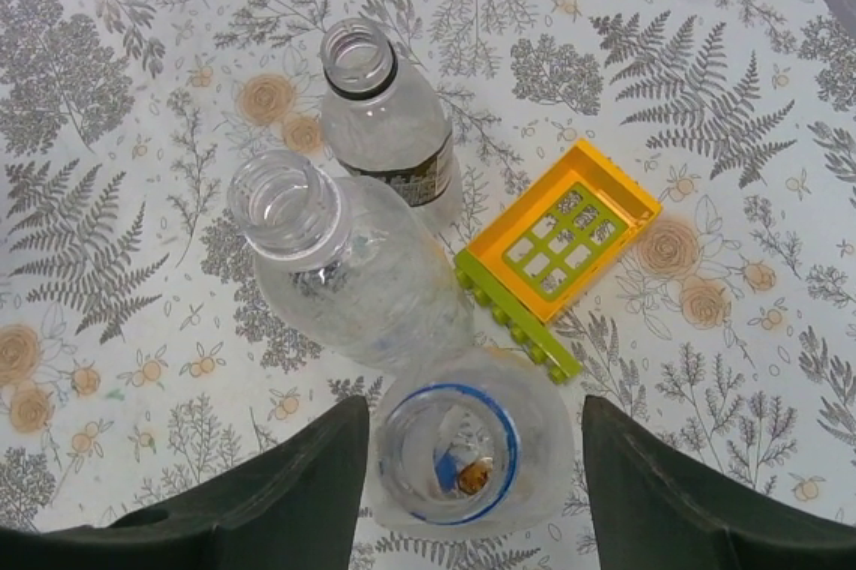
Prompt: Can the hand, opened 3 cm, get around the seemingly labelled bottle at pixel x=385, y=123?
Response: nope

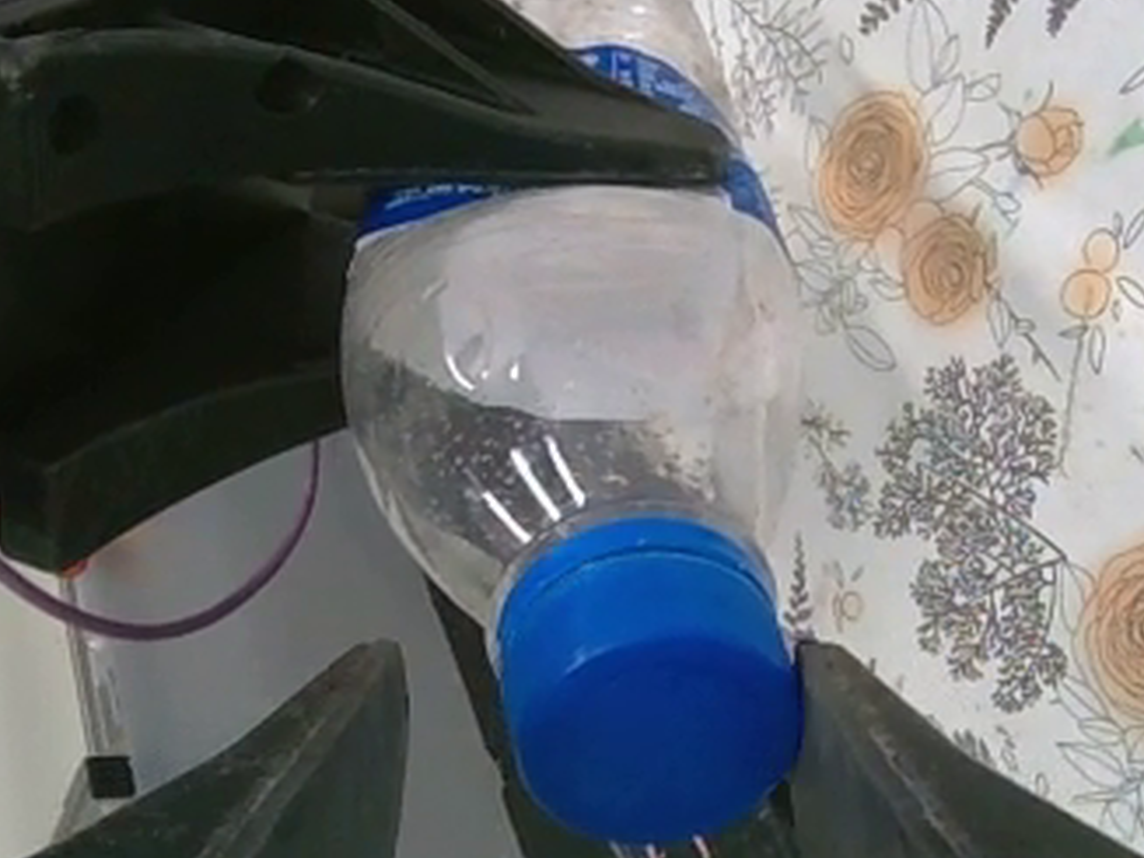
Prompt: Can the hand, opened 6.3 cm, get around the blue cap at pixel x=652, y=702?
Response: yep

